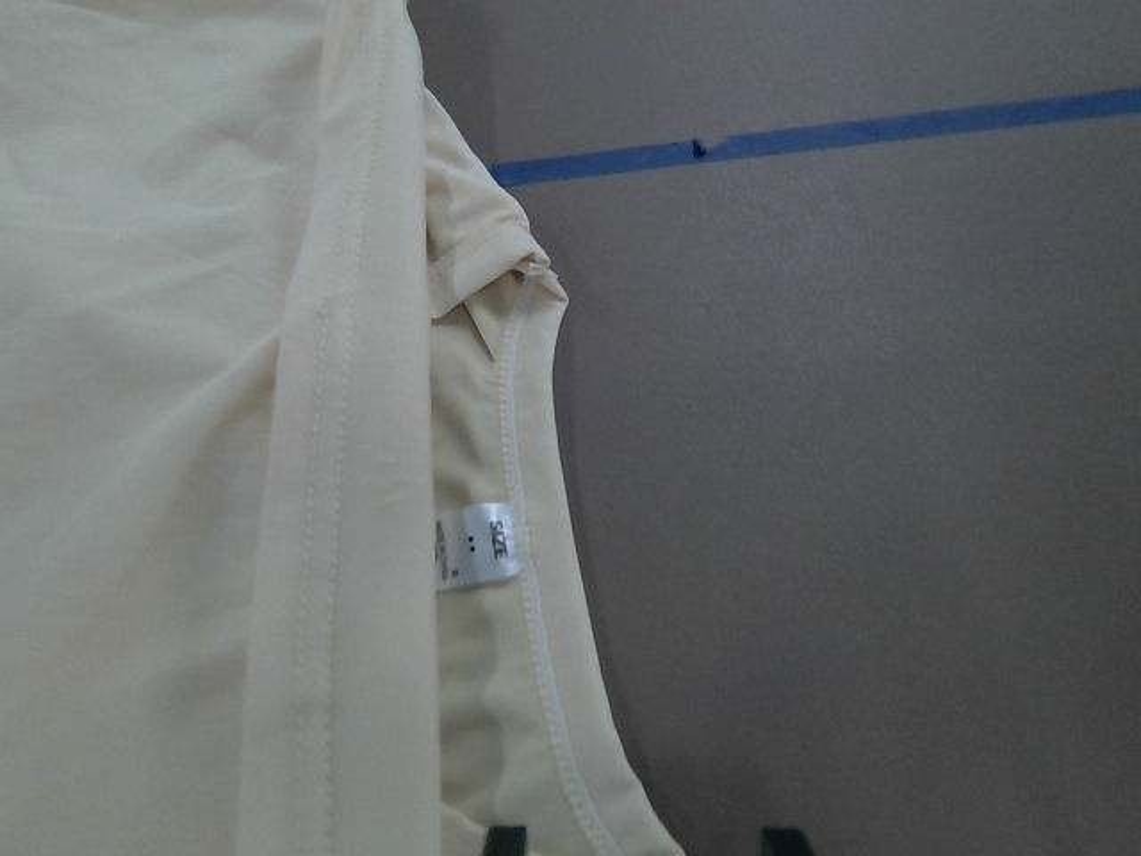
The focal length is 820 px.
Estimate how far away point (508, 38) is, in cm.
30.1
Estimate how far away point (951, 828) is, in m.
0.183
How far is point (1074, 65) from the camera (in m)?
0.273
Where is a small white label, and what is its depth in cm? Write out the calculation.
Position in the image: (473, 534)
Edges: (468, 505), (479, 584)
Size in the image = sqrt((479 - 468)**2 + (584 - 505)**2) = 80 px
Actual size ~ 2.2 cm
Distance from the camera = focal length * actual size / size in the image = 820 * 2.2 / 80 = 22.6 cm
